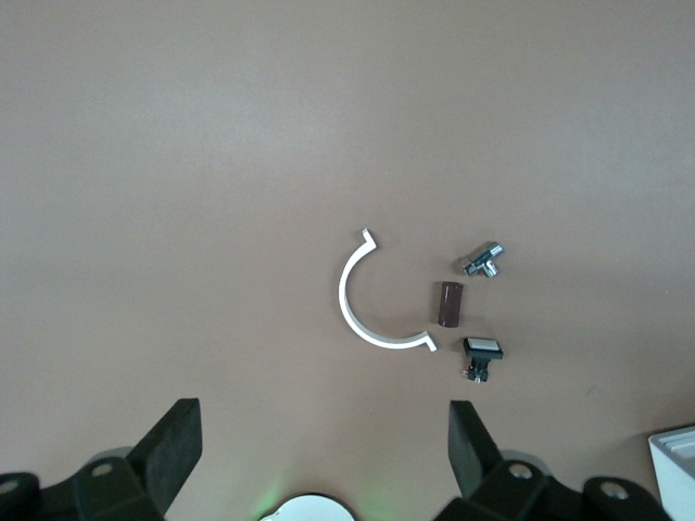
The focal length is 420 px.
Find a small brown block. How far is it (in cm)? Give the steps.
Pixel: (449, 302)
Edge pixels: (447, 327), (453, 282)
Size in pixels = √((453 - 447)² + (327 - 282)²) = 45 px
Physical size ≈ 6.5 cm
Depth = focal length · physical size / size in pixels = 420 · 6.5 / 45 = 60.7 cm
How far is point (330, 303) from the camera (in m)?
0.625
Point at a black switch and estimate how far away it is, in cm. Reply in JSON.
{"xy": [481, 353], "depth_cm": 58.9}
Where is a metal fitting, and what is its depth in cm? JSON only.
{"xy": [483, 258], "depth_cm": 57.7}
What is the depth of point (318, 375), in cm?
64.8
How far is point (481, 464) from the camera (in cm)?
11.4
